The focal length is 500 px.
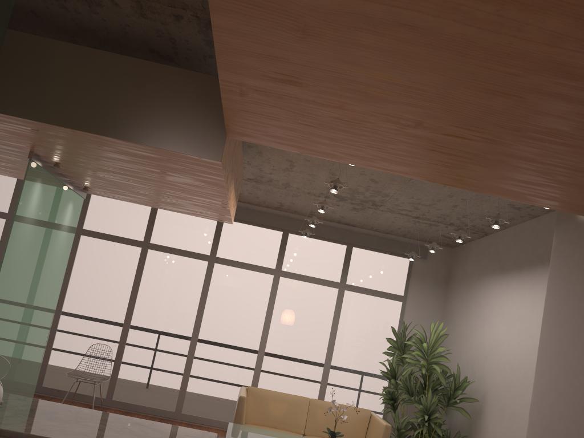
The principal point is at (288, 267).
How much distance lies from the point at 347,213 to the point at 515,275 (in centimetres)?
239

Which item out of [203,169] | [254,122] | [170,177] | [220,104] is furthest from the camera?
[170,177]

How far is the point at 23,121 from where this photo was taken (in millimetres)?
3336

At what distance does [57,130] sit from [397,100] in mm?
2288

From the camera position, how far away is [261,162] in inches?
224

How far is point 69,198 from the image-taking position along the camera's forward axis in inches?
196

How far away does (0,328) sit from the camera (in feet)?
13.6

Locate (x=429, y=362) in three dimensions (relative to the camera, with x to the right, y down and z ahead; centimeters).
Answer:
(172, 116, 617)

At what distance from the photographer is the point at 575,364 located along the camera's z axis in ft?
11.0

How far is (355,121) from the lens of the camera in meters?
2.73

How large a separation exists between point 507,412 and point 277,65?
463 cm

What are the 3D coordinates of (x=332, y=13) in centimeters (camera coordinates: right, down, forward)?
(16, -94, 186)

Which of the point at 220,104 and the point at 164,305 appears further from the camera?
the point at 164,305

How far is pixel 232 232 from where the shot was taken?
7.73 m

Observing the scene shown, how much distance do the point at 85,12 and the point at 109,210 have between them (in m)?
4.59

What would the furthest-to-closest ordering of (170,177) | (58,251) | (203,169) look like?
(58,251) > (170,177) > (203,169)

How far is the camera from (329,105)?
8.52ft

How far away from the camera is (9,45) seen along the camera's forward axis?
3.31 m

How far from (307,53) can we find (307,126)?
2.49 ft

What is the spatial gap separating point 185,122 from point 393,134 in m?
1.41

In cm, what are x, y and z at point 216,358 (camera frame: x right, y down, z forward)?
(-107, 135, 752)

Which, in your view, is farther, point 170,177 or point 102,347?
point 102,347

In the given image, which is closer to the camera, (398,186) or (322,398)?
(398,186)
